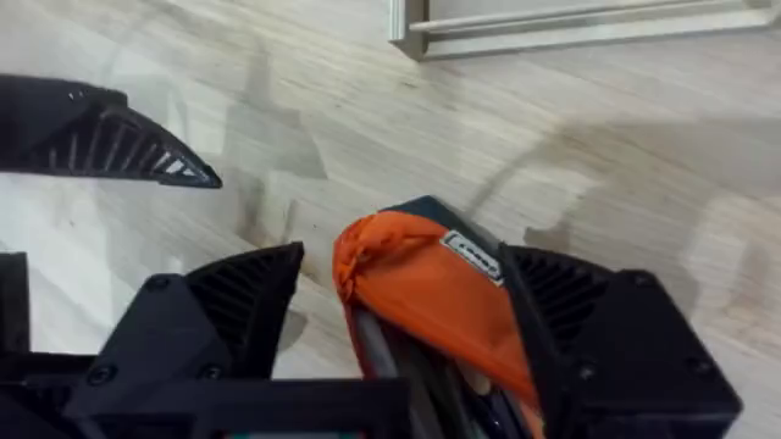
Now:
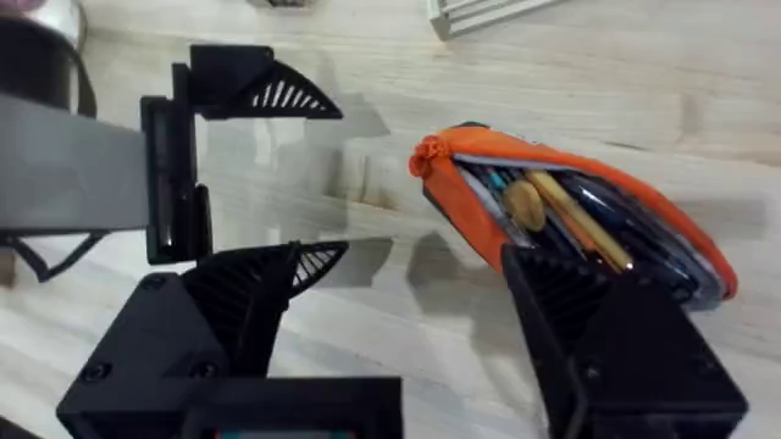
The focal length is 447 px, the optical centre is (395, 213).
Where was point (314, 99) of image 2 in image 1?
[175, 158]
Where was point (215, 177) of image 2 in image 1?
hidden
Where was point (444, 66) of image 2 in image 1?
[411, 101]
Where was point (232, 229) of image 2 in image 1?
[132, 245]
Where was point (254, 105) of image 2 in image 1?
[71, 163]
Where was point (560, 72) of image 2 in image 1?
[570, 154]
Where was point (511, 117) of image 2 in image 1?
[487, 201]
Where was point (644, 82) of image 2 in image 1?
[691, 203]
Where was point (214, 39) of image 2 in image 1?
out of view
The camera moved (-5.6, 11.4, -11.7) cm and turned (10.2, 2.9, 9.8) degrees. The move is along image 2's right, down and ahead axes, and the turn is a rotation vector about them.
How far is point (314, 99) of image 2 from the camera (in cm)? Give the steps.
Match in image 1: (175, 158)
Lens distortion: small
Corrected for the turn = (175, 158) rotated by (-10.2, -2.9, -9.8) degrees = (146, 278)
Shift in y = 278 − 99 = 179 px
Pixels from centre = 278 − 213 = 65 px
Depth = (focal length × move down − pixels from centre × move ahead) ÷ shift = (447 × 11.4 − 65 × (-11.7)) ÷ 179 = (5095.8 − (-760.5)) ÷ 179 = 5856.3 ÷ 179 = 32.7 cm
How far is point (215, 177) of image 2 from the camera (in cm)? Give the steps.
Match in image 1: hidden, so can't triangulate
Depth ≈ 48.1 cm
